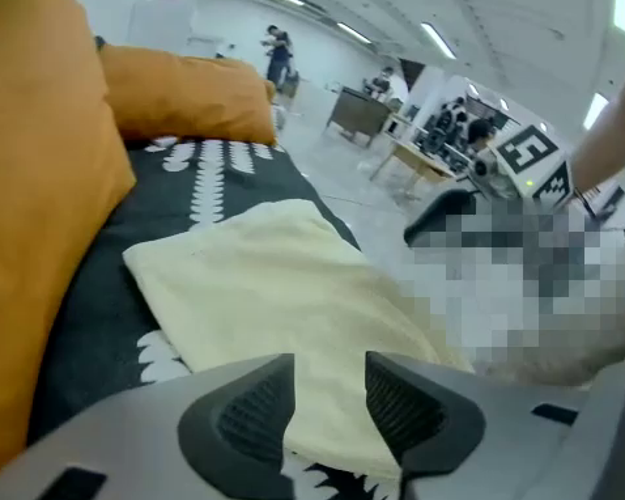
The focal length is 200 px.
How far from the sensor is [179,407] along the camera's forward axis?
46 millimetres

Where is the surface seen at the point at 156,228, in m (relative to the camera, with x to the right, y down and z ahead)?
(-0.211, -0.030, 0.232)

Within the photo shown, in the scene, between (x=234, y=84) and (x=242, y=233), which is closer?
(x=242, y=233)

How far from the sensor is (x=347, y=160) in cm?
226.4

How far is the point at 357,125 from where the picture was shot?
303.8cm

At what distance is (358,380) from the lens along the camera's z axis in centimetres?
17.9

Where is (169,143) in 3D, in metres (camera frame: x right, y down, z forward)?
(-0.347, -0.257, 0.394)

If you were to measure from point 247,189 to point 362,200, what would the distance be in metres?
1.367

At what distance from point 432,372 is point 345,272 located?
215 millimetres

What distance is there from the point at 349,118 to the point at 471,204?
12.092 ft

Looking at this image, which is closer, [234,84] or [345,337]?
[345,337]

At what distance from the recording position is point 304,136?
240.0cm

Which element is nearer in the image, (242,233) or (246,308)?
(246,308)

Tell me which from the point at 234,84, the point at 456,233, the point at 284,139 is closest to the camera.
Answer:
the point at 456,233

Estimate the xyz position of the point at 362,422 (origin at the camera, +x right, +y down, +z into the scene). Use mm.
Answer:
(46, 168, 150)

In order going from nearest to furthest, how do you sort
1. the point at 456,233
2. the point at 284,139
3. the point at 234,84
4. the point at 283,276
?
the point at 456,233 < the point at 283,276 < the point at 234,84 < the point at 284,139

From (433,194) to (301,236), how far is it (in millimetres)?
197

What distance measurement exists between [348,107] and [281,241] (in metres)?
3.709

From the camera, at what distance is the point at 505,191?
147 millimetres

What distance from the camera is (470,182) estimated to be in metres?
0.191

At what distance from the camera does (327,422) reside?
5.65 inches

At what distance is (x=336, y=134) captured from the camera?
10.428 feet

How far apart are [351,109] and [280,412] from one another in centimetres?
387.2
